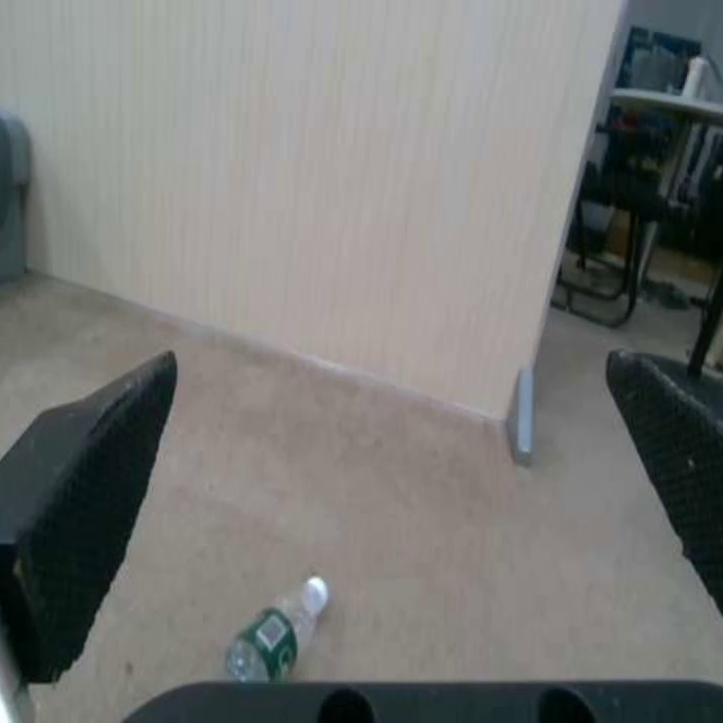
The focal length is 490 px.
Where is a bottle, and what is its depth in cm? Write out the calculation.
Position in the image: (275, 633)
Edges: (256, 616), (305, 648)
Span in pixels = sqrt((305 - 256)**2 + (648 - 616)**2) = 59 px
Real span ~ 6.7 cm
Depth = focal length * real span / span in pixels = 490 * 6.7 / 59 = 55.6 cm
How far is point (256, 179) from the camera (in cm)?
108.7
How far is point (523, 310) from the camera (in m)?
1.054
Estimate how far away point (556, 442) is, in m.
1.112
